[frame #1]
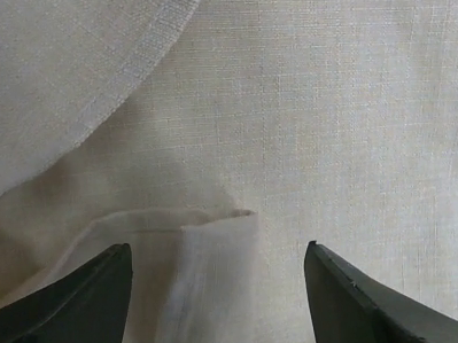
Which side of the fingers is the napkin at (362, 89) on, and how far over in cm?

Right 6.3 centimetres

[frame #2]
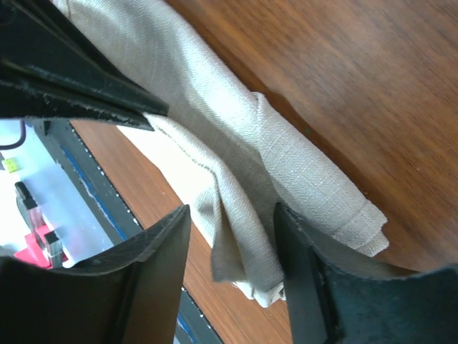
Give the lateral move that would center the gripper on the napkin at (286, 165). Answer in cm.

Right 2.4 centimetres

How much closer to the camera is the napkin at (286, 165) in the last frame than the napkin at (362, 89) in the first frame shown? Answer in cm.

7.9 centimetres

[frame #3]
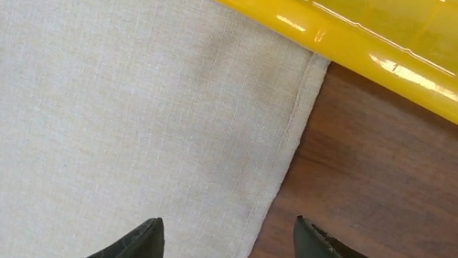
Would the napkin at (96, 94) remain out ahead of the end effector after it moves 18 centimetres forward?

Nope

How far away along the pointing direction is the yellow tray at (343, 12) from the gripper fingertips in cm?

About 9.5 centimetres

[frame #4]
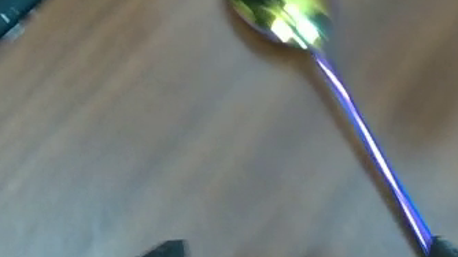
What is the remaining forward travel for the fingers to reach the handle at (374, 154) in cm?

About 6.7 centimetres

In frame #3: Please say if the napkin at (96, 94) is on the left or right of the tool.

Left

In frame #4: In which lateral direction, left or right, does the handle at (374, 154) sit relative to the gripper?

Right

